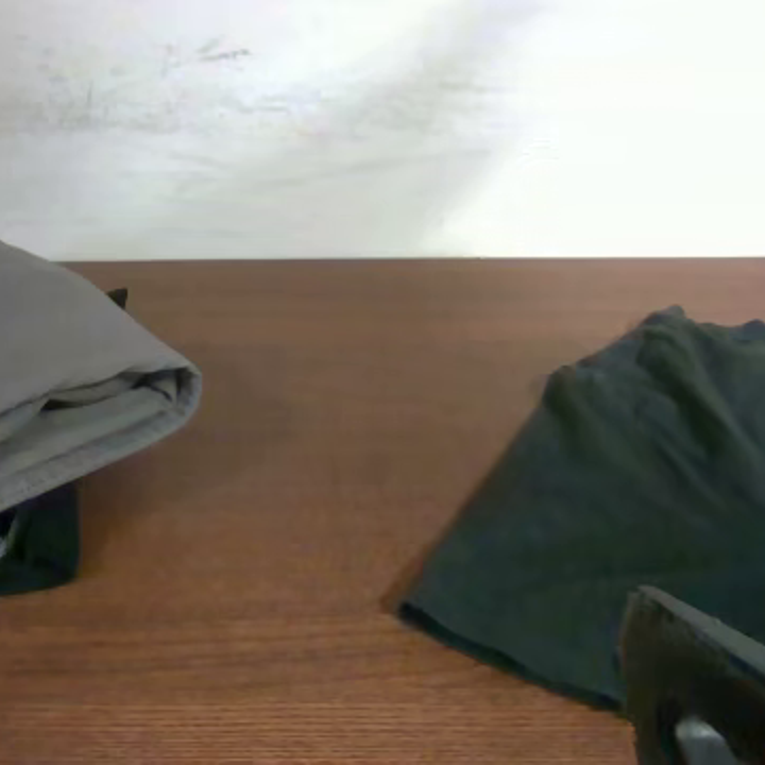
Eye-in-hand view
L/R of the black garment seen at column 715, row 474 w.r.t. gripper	right
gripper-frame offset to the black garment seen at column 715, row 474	right 0.220 m; down 0.126 m; forward 0.227 m
